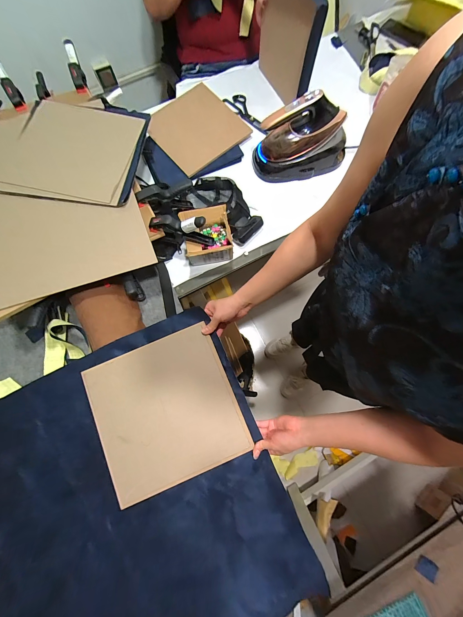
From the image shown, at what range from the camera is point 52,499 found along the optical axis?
1.913 ft

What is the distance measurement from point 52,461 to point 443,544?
0.987m

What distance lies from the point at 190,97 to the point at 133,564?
1.370 m

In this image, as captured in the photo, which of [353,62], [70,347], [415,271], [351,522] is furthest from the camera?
[351,522]

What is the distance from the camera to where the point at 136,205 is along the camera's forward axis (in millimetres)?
671

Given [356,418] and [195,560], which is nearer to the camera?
[356,418]

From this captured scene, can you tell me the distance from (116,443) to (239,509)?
29.6 centimetres

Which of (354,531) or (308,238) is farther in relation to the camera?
(354,531)

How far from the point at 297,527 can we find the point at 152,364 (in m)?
0.484

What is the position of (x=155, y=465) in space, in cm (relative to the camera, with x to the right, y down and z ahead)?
(-16.0, 34.2, 51.6)

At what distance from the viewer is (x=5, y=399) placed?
0.594 meters

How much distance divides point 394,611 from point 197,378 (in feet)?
2.444

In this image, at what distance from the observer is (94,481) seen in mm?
587

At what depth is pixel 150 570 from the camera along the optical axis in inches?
20.01

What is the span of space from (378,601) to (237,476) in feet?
1.553

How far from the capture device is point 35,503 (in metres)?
0.580

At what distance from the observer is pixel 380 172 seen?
241mm

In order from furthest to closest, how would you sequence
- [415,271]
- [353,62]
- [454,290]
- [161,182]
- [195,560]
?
[353,62] → [161,182] → [195,560] → [415,271] → [454,290]

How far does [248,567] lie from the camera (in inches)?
18.46

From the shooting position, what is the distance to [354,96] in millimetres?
1111

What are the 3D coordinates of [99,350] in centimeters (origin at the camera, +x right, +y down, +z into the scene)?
(-31.4, 10.6, 59.9)

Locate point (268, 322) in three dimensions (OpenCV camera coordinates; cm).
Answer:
(23.4, 9.3, 146.5)

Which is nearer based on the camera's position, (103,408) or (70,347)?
(103,408)
